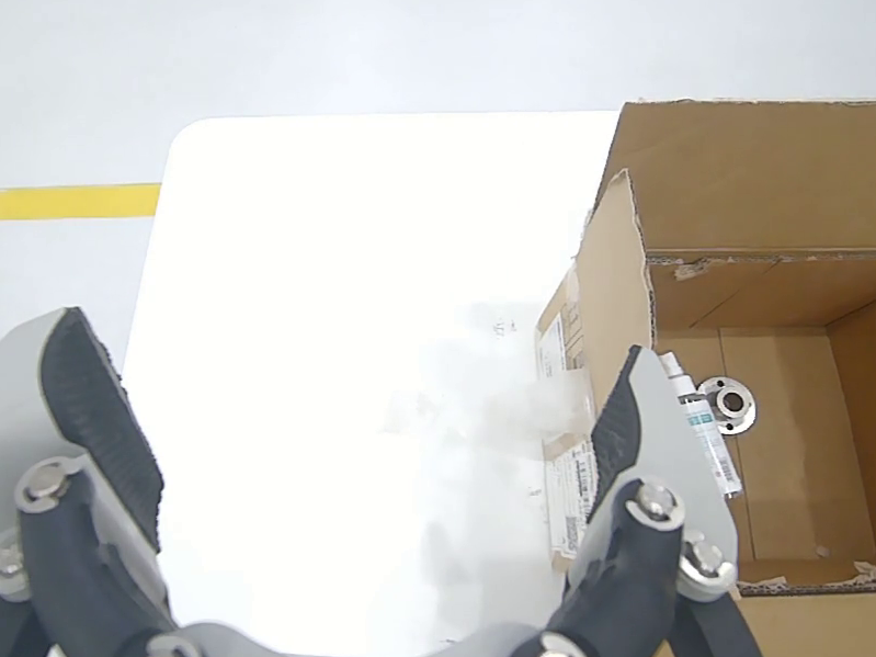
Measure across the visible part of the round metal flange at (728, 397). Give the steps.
Real size ≈ 5.1 cm
Edges: (718, 377), (745, 431)
Size in the image = √((745 − 718)² + (431 − 377)²) = 60 px
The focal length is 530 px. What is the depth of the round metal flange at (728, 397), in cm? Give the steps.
Depth = focal length × real size / size in the image = 530 × 5.1 / 60 = 45.0 cm
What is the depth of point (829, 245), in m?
0.369
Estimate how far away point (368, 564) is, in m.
0.482
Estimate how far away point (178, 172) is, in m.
0.641
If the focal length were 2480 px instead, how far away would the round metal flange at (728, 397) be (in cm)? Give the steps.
Depth = focal length × real size / size in the image = 2480 × 5.1 / 60 = 210.8 cm
